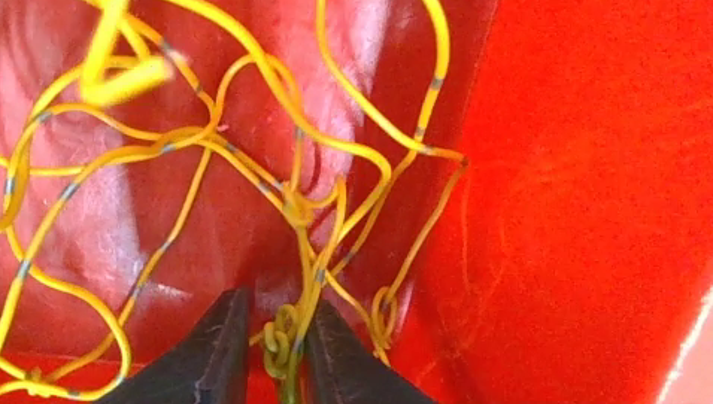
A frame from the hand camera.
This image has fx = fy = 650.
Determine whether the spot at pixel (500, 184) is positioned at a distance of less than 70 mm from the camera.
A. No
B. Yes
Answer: A
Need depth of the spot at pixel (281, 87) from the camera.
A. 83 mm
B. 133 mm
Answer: B
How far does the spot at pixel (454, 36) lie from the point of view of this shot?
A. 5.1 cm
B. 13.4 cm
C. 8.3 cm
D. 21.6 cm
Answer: B
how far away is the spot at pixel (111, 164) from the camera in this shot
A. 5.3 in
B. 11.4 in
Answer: A
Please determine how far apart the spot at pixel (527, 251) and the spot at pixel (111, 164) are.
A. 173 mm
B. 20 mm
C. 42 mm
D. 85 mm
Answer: D
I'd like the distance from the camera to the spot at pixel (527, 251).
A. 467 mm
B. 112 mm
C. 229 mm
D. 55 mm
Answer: B
